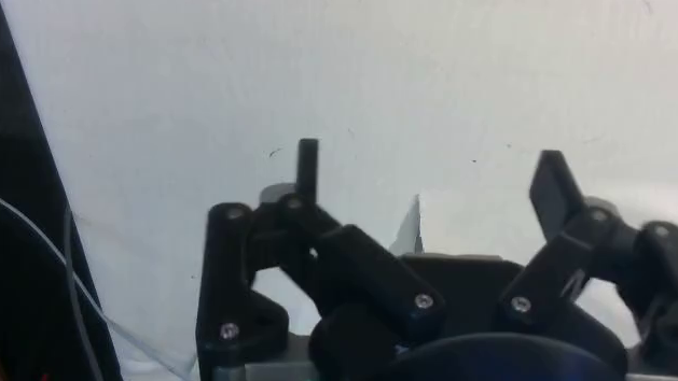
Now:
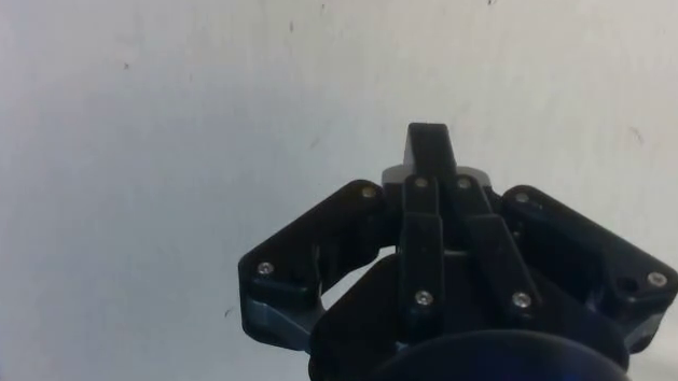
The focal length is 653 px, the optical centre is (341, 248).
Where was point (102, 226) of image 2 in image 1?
[170, 65]
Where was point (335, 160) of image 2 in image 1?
[382, 11]
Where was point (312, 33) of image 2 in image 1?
out of view
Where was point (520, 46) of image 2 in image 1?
out of view
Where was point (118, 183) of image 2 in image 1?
[186, 25]
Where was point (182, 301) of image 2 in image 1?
[236, 139]
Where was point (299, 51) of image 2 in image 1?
out of view
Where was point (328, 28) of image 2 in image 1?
out of view
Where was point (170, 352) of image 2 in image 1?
[223, 185]
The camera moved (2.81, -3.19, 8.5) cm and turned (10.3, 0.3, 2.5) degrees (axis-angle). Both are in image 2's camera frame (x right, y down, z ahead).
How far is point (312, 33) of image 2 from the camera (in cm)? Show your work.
In image 1: out of view, so can't triangulate
Estimated depth ≈ 42.8 cm
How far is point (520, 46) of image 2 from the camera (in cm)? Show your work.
In image 1: out of view, so can't triangulate
Estimated depth ≈ 42.9 cm
